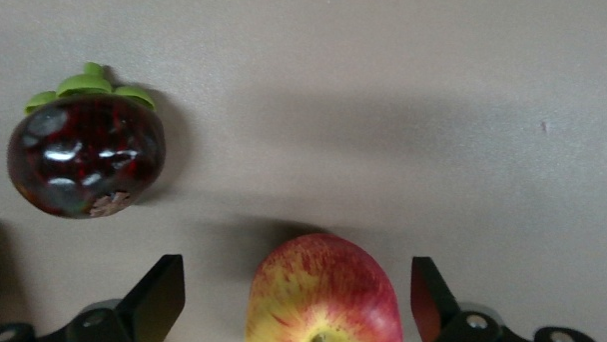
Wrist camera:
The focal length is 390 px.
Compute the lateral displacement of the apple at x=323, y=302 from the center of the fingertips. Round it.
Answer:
Right 1 centimeter.
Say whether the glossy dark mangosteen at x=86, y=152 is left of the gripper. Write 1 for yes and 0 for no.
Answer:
1
